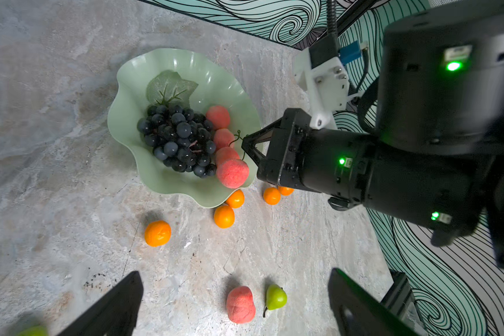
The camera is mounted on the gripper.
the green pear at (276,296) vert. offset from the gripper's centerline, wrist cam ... Down by 223 mm.
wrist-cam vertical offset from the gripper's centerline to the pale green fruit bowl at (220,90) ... Up by 46 mm.
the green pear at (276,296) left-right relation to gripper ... Right.
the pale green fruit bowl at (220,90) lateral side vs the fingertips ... Left.
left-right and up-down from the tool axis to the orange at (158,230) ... Left by 95 mm; down by 87 mm.
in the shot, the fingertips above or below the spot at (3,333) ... Above.
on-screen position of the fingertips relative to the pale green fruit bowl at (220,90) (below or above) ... Below.
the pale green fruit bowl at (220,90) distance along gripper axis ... 304 mm.
